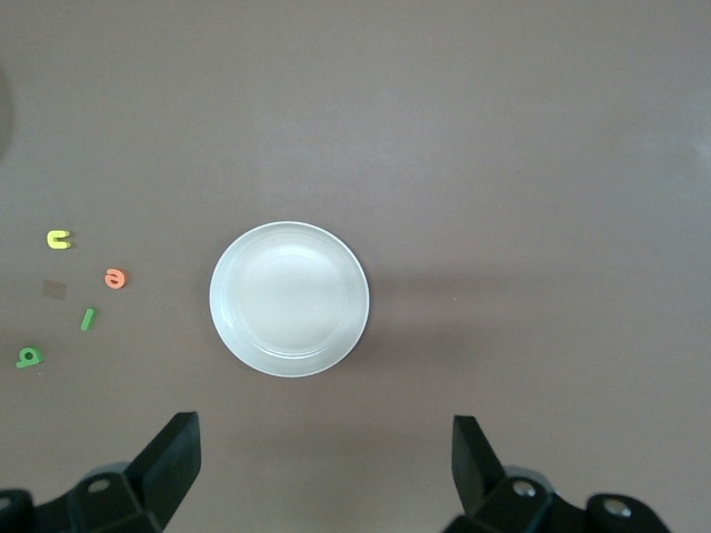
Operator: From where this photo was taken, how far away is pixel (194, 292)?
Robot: Around 56.1 cm.
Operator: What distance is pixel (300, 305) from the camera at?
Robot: It's roughly 55.6 cm from the lens.
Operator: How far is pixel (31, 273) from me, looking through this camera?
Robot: About 56.3 cm.
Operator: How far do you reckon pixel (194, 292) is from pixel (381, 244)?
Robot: approx 25.1 cm
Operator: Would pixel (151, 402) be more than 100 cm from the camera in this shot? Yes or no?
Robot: No.
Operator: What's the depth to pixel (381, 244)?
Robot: It's 54.7 cm away.
